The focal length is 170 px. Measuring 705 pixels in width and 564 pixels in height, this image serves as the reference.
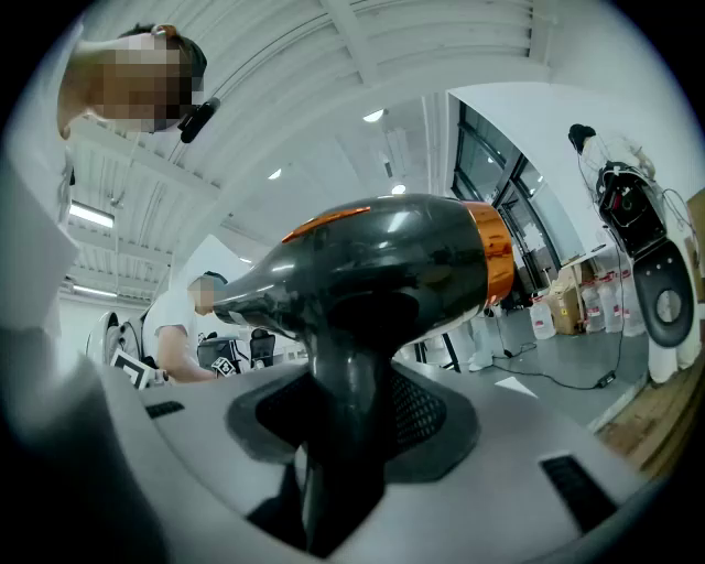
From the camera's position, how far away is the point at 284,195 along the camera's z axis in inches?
201.57

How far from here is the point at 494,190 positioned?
2745mm

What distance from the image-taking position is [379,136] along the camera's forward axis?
151.18 inches

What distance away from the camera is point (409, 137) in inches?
148.81

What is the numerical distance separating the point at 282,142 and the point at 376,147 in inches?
166.47

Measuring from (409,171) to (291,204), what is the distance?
4375 millimetres

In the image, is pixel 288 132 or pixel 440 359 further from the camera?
pixel 440 359

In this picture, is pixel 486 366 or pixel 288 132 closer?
pixel 288 132

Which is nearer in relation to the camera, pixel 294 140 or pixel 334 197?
pixel 294 140

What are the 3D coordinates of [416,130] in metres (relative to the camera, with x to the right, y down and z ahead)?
(1.801, -4.049, 3.572)

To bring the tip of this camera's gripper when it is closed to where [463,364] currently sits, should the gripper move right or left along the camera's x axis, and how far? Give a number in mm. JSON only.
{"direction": "right", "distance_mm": 1413}

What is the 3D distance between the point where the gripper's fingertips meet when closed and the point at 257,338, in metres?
2.658

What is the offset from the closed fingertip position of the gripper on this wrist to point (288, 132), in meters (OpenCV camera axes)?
(-0.532, -1.218, 0.943)

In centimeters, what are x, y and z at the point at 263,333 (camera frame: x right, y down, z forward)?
(-133.1, 89.1, 217.8)

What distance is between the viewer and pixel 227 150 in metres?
1.048

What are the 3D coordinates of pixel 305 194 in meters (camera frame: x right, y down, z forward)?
(-1.693, -2.814, 5.370)

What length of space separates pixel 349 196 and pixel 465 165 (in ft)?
13.530

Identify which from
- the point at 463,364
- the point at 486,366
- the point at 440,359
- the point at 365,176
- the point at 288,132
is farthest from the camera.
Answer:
the point at 365,176

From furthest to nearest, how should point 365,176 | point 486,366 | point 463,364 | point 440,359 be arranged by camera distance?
point 365,176 > point 440,359 > point 463,364 > point 486,366

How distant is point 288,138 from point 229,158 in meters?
0.609

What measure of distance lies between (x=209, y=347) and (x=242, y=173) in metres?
2.164

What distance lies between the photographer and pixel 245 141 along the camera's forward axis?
1.029 metres

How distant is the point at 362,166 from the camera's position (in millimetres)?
4873

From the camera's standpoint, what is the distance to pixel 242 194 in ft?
4.683

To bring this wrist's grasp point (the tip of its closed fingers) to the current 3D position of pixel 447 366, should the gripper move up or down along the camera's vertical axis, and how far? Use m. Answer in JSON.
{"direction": "down", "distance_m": 1.140}

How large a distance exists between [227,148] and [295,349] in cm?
455.6

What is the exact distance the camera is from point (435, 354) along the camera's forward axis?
2539 mm
